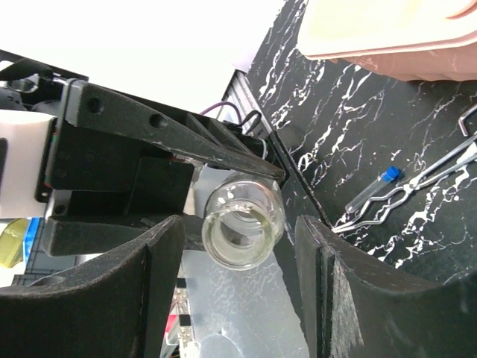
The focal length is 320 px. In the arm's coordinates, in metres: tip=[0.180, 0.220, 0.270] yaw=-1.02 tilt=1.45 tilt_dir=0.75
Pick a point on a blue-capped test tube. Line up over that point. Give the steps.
Blue-capped test tube: at (389, 175)
Going straight down, the gripper lands at: (268, 225)
Offset right in the picture ≈ -0.076 m (measured parallel to the ground, though from here the point appears right of the landing spot)
Offset up in the picture ≈ 0.119 m
Picture right, in the arm's axes = (cos(yaw), sin(yaw)) = (cos(-1.02), sin(-1.02)) = (0.523, -0.852)
Picture up, in the arm's axes = (-sin(yaw), cos(yaw)) = (0.852, 0.523)
Move = offset right × picture right + offset up × picture up = -0.076 × (0.523, -0.852) + 0.119 × (0.852, 0.523) = (0.062, 0.127) m
New position = tip + move = (0.180, 0.220) + (0.062, 0.127) = (0.242, 0.347) m
Distance to move = √(0.062² + 0.127²) = 0.141 m
Already lined up (within 0.02 m)? 0.141 ≥ 0.02, so no
